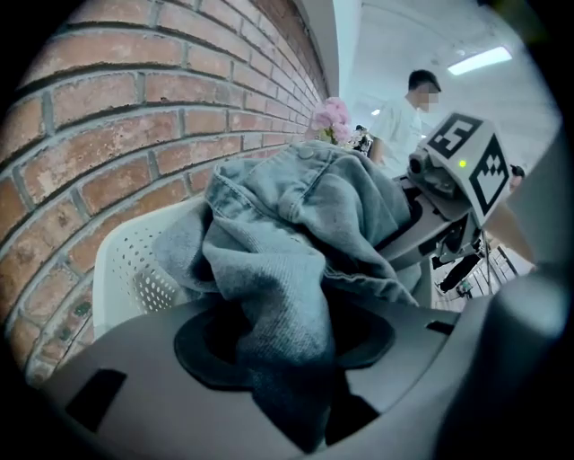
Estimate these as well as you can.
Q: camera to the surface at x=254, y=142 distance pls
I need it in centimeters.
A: 38.7 centimetres
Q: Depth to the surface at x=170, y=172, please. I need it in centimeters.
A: 18.3 centimetres
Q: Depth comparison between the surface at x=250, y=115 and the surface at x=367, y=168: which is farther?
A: The surface at x=250, y=115
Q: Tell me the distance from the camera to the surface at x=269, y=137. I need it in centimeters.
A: 46.5 centimetres
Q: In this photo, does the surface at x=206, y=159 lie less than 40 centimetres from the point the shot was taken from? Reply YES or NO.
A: YES
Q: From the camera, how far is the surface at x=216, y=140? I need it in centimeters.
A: 25.0 centimetres
